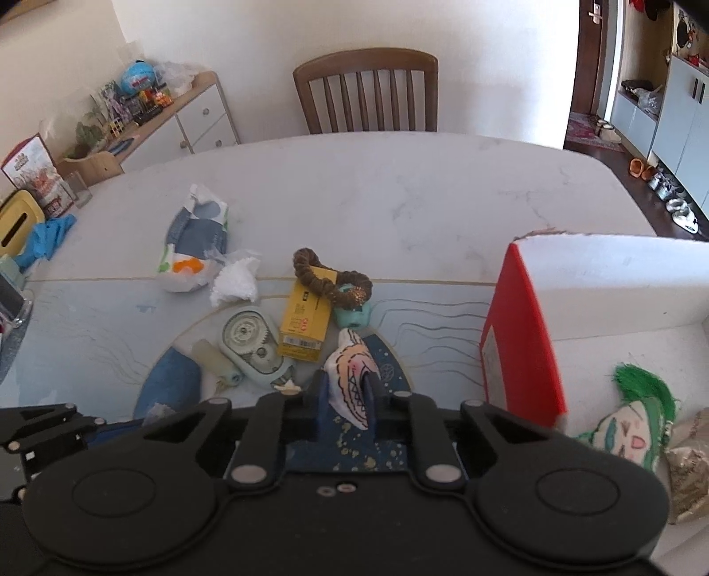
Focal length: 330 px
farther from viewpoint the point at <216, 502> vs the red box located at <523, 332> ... The red box located at <523, 332>.
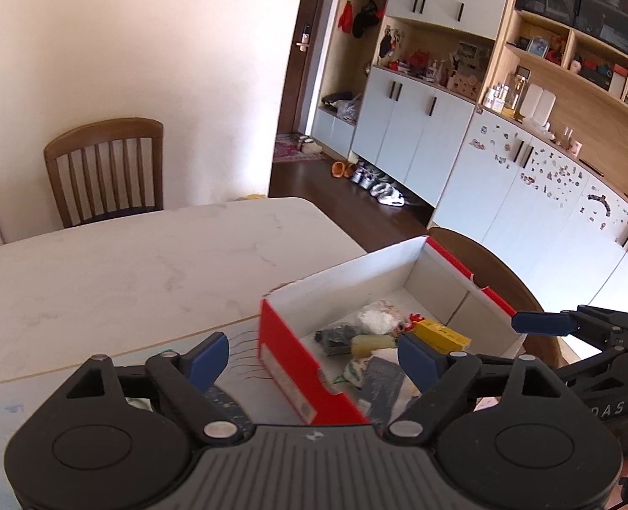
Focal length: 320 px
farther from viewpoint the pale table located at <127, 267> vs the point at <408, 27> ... The point at <408, 27>.
